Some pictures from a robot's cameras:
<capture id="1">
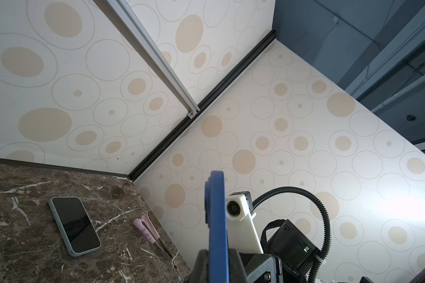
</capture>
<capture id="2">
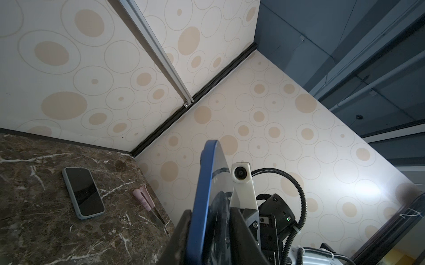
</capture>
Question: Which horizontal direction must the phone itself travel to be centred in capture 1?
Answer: right

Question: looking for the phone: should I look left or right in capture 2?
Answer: left

